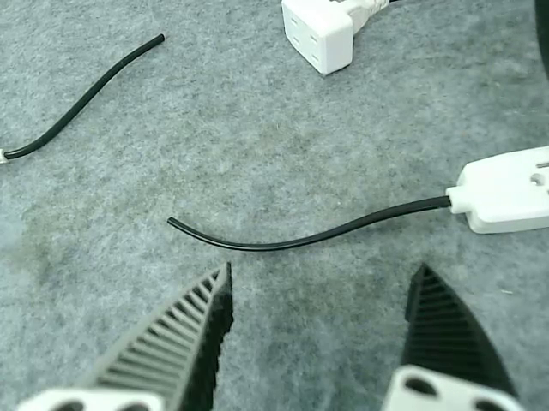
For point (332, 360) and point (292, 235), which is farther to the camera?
point (292, 235)

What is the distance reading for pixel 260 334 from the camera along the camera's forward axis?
0.162 m

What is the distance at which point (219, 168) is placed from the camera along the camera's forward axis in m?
0.205

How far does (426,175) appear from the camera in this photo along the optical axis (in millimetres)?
181

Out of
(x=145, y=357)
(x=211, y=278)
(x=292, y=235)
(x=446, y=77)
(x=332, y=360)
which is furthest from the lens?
(x=446, y=77)

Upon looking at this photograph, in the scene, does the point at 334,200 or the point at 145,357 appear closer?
the point at 145,357

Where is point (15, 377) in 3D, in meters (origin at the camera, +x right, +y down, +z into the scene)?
(-0.115, 0.077, 0.172)

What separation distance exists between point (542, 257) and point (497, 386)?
0.111 metres

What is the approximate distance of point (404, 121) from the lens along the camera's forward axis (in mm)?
197

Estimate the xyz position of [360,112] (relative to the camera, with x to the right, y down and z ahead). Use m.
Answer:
(0.046, -0.050, 0.205)

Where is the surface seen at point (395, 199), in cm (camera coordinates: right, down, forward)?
(5.6, -0.3, 17.8)

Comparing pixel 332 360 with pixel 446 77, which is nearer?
pixel 332 360

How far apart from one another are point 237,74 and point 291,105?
0.044 metres

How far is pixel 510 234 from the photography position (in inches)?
6.37

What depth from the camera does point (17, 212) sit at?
0.706 ft

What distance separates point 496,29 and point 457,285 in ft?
0.492

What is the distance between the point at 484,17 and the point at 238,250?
19.0 centimetres

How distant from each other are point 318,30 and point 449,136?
0.085 meters

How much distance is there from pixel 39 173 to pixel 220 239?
0.401ft

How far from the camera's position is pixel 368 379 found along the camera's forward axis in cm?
14.7

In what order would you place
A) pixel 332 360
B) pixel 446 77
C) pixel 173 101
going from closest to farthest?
1. pixel 332 360
2. pixel 446 77
3. pixel 173 101

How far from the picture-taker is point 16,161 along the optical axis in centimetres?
23.3

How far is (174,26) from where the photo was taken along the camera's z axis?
26.8cm
